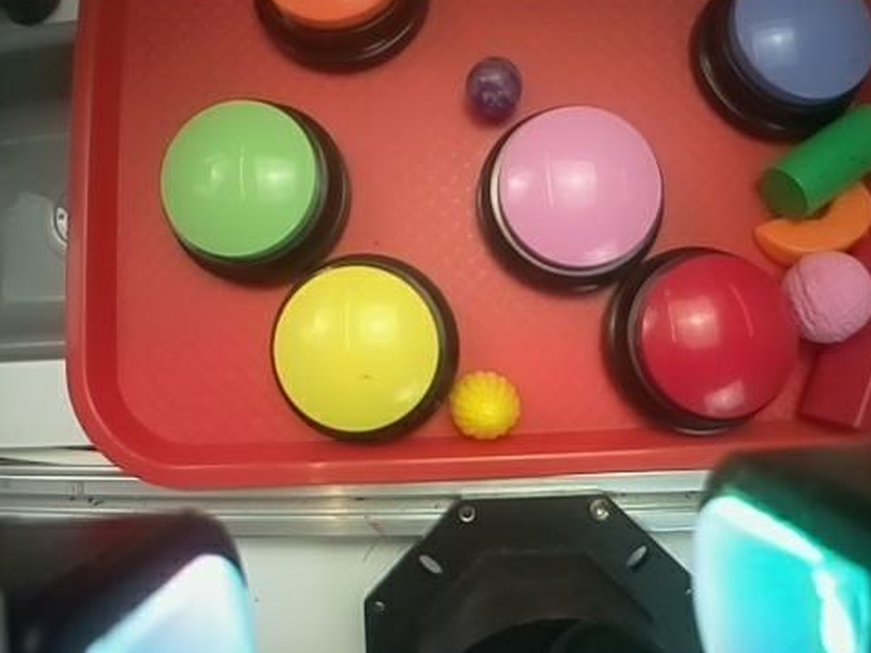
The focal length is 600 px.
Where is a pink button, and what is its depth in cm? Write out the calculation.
Position in the image: (574, 192)
Edge pixels: (514, 129), (640, 256)
Apparent size = √((640 − 514)² + (256 − 129)²) = 179 px
True size ≈ 7.7 cm
Distance = focal length × true size / apparent size = 600 × 7.7 / 179 = 25.8 cm
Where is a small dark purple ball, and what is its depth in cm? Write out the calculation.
Position in the image: (496, 86)
Edge pixels: (493, 57), (493, 124)
Apparent size = 124 − 57 = 67 px
True size ≈ 2.9 cm
Distance = focal length × true size / apparent size = 600 × 2.9 / 67 = 26.0 cm
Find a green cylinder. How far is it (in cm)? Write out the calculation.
Position in the image: (830, 161)
Edge pixels: (812, 137), (848, 188)
Apparent size = √((848 − 812)² + (188 − 137)²) = 62 px
True size ≈ 2.8 cm
Distance = focal length × true size / apparent size = 600 × 2.8 / 62 = 27.1 cm
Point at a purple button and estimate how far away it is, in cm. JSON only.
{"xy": [795, 33], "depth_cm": 26.0}
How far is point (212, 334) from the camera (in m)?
0.28
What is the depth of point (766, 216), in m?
0.29
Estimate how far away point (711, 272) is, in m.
0.26
